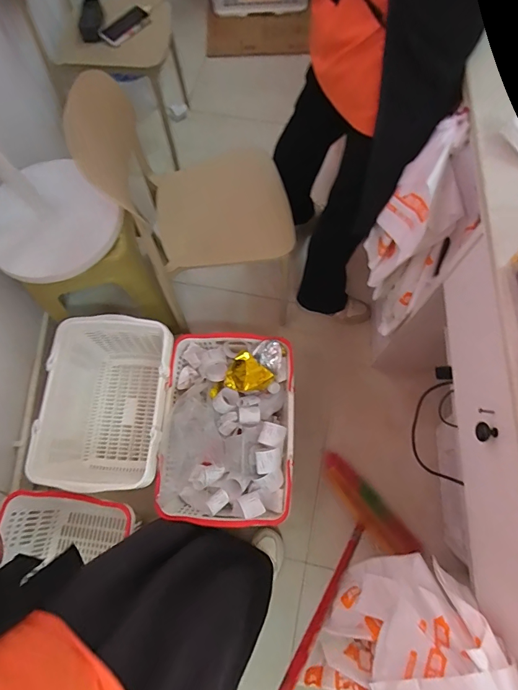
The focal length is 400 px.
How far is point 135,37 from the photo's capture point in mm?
1101

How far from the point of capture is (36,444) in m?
0.971

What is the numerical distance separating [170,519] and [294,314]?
69.6 centimetres

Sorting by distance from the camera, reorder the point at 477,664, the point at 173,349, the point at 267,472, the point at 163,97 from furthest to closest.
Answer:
1. the point at 163,97
2. the point at 173,349
3. the point at 267,472
4. the point at 477,664

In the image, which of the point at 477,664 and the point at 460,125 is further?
the point at 460,125

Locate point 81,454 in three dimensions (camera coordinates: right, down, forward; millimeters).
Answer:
(-495, 305, 1104)

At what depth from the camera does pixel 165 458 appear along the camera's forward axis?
977 mm

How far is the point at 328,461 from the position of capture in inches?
43.67

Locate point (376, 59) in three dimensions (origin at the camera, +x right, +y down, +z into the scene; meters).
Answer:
(0.194, -0.473, 0.655)

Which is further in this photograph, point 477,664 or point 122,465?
point 122,465

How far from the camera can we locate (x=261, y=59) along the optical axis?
1.648m

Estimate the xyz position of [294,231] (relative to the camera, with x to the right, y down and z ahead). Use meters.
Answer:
(0.115, -0.371, 1.299)

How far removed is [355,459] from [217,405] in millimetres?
467

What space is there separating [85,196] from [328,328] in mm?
772

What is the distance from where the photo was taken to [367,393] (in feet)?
3.977

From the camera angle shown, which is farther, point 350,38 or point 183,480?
point 183,480

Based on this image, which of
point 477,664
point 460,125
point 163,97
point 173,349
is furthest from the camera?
point 163,97

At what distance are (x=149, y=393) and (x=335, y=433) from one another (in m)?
0.575

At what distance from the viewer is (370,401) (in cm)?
120.5

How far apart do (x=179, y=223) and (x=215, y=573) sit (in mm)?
875

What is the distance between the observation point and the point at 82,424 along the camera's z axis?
1.090 metres

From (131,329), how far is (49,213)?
0.335m

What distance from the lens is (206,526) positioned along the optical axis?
0.930 m
